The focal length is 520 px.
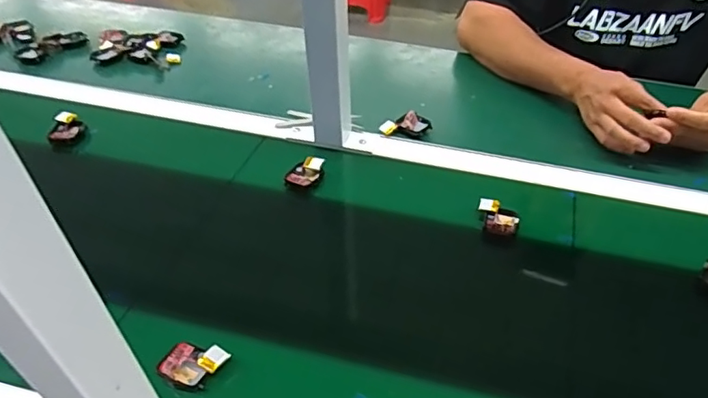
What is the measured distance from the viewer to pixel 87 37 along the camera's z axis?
940 mm

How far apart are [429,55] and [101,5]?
61.6cm

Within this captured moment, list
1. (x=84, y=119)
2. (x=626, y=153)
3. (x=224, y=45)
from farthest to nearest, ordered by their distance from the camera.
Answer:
(x=224, y=45)
(x=84, y=119)
(x=626, y=153)

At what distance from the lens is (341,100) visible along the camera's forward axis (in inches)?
26.15

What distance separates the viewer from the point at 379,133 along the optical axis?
719 millimetres

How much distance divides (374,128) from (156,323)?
37.1 centimetres

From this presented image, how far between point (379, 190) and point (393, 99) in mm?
171

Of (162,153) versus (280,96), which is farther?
(280,96)

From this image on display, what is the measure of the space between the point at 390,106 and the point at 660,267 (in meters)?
0.461

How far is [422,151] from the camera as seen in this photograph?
694 millimetres

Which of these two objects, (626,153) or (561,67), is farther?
(561,67)

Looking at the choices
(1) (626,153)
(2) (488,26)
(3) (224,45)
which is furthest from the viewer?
(3) (224,45)

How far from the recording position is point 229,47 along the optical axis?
93.6 cm

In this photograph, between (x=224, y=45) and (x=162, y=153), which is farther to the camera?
(x=224, y=45)

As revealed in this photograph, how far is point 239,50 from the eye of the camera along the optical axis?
0.923 meters

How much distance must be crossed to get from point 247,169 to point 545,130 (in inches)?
16.30

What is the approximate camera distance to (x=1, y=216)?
24.6cm

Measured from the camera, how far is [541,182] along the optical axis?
0.637 meters

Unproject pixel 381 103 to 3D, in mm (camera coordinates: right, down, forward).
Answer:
(44, -134, 769)

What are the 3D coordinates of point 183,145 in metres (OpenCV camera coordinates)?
(-0.221, -0.068, 0.733)

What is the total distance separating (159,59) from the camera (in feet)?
2.937

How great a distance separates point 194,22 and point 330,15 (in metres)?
0.528

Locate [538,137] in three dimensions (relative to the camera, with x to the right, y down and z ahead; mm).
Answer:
(261, -85, 728)
